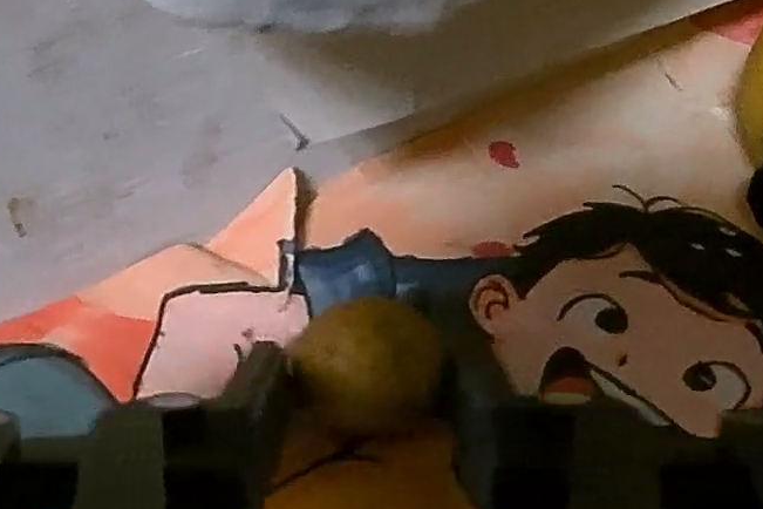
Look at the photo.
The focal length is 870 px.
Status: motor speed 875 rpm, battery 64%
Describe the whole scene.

A round yellowish-brown object sits between two dark gripper jaws. Beneath it is a colorful sheet printed with a cartoon face with black hair and an open mouth. A scuffed grey surface fills the upper left, and part of a yellow object shows at the right edge.

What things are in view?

Dark gripper jaws, a round yellowish-brown object, a cartoon-printed sheet, a grey surface

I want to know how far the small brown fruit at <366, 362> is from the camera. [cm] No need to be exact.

Estimated at 15 cm.

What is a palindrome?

A palindrome is a word or phrase that reads the same forwards and backwards.

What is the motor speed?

875 rpm

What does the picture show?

A dark gripper has its jaws around a round yellowish-brown object above a colorful cartoon print.

